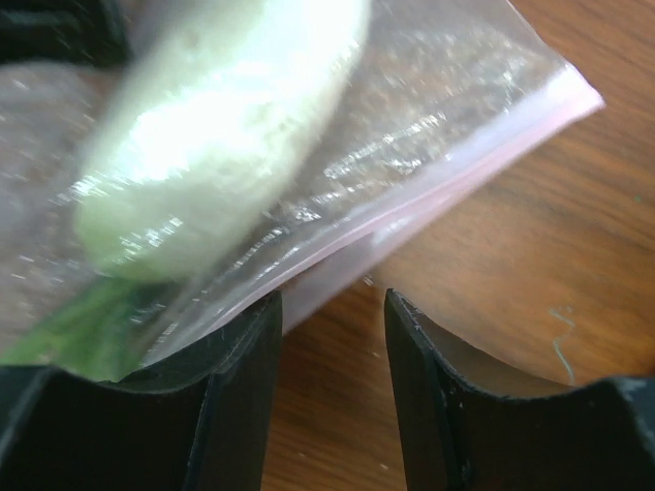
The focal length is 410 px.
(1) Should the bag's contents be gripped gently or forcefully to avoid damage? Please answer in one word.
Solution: Gently
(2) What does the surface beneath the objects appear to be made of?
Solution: The surface appears to be made of wood or a wood-look material.
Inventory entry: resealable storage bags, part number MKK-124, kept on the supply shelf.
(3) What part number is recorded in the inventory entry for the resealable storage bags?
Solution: MKK-124
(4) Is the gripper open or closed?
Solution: The gripper is open.
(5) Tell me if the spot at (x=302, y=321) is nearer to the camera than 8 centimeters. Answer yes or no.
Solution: no
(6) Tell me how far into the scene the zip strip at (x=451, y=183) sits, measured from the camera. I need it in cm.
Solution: about 15.8 centimeters
